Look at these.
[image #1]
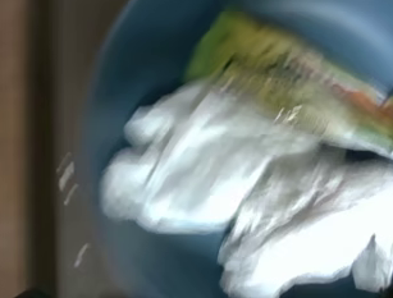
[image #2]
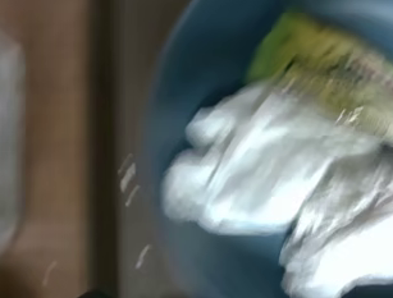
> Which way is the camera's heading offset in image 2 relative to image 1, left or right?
left
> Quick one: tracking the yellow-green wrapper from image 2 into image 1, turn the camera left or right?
left
